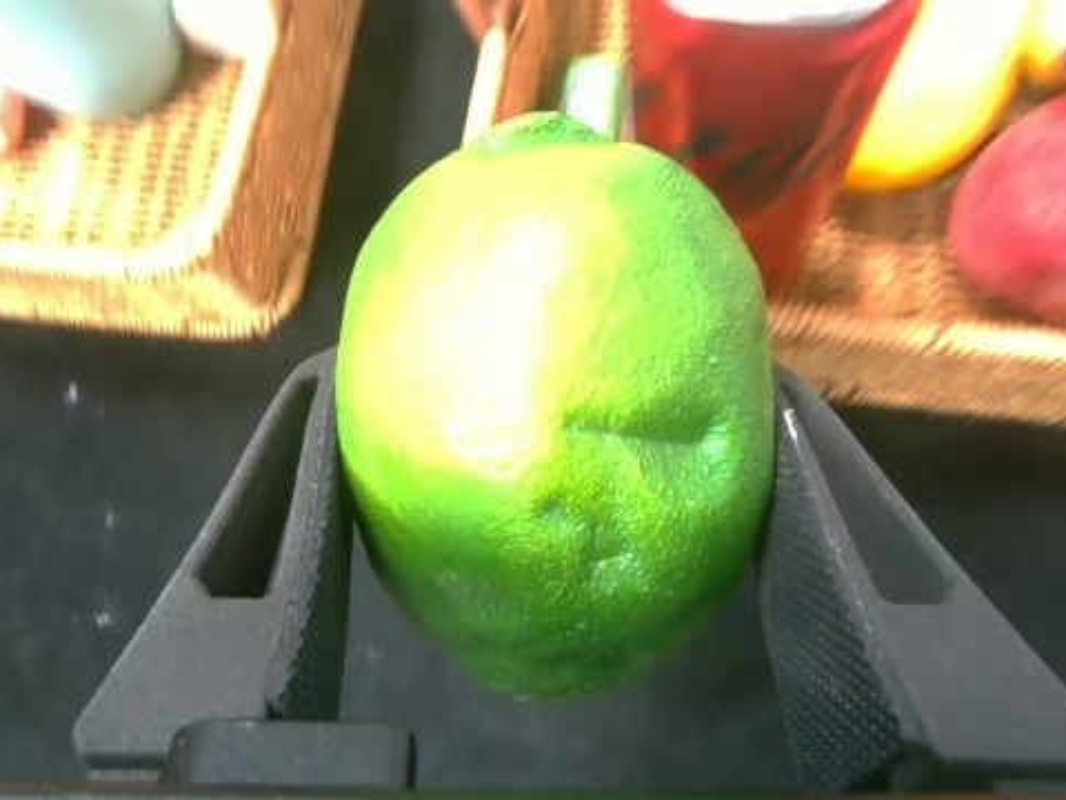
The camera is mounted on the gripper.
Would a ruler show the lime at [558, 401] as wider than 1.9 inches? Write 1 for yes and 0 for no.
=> 1
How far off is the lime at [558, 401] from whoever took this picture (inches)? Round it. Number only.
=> 3
